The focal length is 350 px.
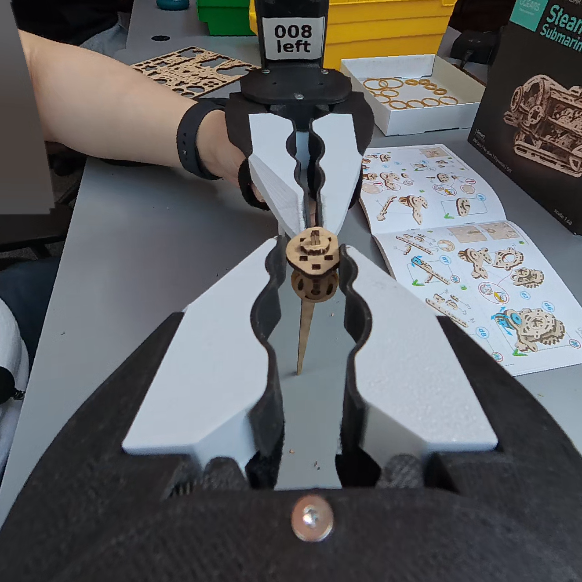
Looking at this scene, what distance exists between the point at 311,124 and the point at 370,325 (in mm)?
157

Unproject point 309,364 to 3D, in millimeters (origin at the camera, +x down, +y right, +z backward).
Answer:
(49, 15, -244)

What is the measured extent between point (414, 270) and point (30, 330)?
0.430 meters

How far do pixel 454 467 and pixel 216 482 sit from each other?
40mm

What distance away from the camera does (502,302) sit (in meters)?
0.270

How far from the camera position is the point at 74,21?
3.291 ft

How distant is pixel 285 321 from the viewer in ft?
0.874

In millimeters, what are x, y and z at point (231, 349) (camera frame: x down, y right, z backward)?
(14, -13, -86)

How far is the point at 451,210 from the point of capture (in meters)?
0.334

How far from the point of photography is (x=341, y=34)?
20.13 inches

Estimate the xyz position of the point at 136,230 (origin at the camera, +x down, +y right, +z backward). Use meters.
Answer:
(-0.055, -0.138, -0.331)

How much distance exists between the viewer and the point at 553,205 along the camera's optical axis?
1.101 ft

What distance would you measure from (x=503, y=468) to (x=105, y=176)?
42.7 centimetres

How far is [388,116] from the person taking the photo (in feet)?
1.384

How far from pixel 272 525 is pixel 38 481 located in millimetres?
41

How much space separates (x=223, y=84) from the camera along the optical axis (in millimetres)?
538

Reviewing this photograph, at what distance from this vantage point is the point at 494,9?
2.189m
